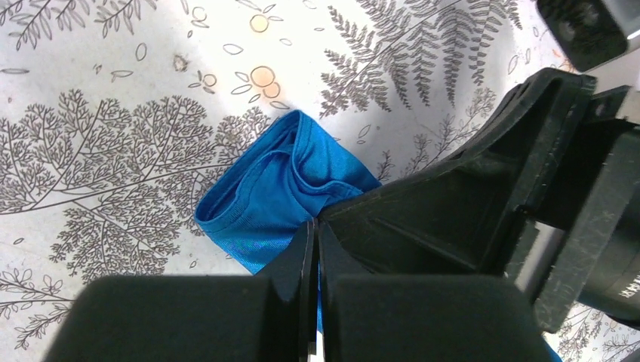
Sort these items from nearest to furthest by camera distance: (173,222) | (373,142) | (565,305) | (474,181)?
1. (565,305)
2. (474,181)
3. (173,222)
4. (373,142)

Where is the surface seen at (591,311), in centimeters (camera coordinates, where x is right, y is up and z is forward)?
(22.5, -10.6, 26.8)

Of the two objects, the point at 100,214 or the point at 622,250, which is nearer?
the point at 622,250

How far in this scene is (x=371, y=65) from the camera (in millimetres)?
172

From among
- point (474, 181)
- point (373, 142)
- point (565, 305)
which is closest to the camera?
point (565, 305)

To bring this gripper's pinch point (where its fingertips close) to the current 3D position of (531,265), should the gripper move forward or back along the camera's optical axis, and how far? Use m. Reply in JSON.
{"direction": "back", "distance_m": 0.041}

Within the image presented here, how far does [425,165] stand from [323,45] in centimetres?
9.0

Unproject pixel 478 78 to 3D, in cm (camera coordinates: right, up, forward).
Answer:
(9.5, 6.5, 19.5)

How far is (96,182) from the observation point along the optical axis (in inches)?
5.55

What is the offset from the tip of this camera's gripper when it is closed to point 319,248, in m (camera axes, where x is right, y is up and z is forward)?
(0.002, -0.002, -0.042)

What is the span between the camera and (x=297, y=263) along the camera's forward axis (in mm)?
92

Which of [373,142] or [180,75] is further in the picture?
[373,142]

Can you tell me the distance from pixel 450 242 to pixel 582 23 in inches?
4.28

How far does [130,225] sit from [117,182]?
0.02m

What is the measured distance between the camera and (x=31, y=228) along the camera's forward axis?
136 mm

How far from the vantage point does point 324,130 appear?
165 millimetres

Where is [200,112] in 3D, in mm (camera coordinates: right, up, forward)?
(-56, 33, 150)

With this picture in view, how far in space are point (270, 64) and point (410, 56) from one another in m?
0.08

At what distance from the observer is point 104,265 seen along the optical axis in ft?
0.48

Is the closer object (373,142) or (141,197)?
(141,197)

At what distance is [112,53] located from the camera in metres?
0.14

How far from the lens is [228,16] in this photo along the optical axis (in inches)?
5.77

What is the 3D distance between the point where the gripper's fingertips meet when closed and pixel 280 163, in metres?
0.04

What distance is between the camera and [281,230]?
158mm

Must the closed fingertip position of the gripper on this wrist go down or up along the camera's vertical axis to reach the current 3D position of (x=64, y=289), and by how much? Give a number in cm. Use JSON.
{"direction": "down", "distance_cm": 2.8}

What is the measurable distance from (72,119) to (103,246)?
0.06m
